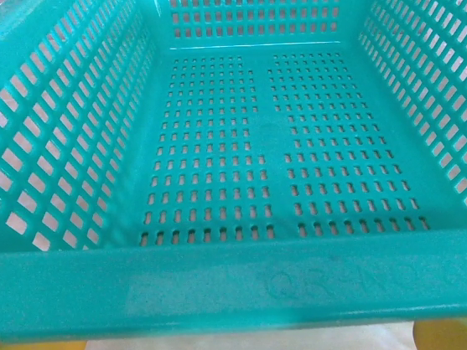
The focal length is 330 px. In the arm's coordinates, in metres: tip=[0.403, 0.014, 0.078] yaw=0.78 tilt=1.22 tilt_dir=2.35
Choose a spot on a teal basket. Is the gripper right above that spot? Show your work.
Teal basket: at (282, 159)
Going straight down, the gripper lands at: (250, 315)
Gap right in the picture ≈ 0.022 m
Gap up in the picture ≈ 0.136 m
Picture right, in the arm's axes = (cos(yaw), sin(yaw)) = (cos(0.78), sin(0.78)) = (0.711, 0.703)
Picture up, in the arm's axes = (-sin(yaw), cos(yaw)) = (-0.703, 0.711)
Move = gap right · picture right + gap up · picture up = 0.022 · (0.711, 0.703) + 0.136 · (-0.703, 0.711) = (-0.080, 0.112) m
Target = tip + move = (0.403, 0.014) + (-0.080, 0.112) = (0.323, 0.126) m
Length of the move = √((-0.080)² + 0.112²) = 0.138 m
Lined up (within 0.02 m)? 0.138 ≥ 0.02, so no
